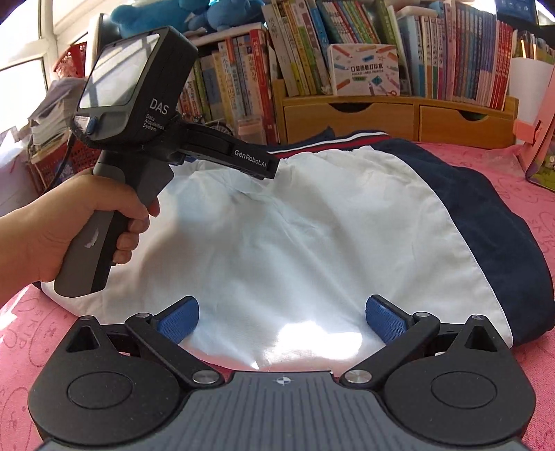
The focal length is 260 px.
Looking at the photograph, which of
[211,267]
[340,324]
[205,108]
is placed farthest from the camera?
[205,108]

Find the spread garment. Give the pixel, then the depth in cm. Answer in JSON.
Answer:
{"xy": [312, 243], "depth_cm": 18.8}

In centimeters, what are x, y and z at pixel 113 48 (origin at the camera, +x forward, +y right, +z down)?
(10.9, -11.3, -12.8)

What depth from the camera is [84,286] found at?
0.448 feet

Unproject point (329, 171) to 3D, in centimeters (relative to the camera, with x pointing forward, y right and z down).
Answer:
(24.0, 4.3, -6.5)

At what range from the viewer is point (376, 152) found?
9.74 inches

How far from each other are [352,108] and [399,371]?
434 mm

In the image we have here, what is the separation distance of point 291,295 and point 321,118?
0.351m

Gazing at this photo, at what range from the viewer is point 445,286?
0.142m

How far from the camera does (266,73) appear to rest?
1.237 ft

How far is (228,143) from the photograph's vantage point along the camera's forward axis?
17.3 centimetres

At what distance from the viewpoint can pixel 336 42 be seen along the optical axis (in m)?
0.380

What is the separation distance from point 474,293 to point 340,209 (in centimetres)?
12.0

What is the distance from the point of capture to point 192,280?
0.158m

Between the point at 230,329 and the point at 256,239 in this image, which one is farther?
the point at 256,239

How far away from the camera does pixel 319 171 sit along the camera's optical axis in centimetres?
24.4

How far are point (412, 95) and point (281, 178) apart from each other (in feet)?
1.091

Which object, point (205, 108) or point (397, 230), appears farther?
point (205, 108)
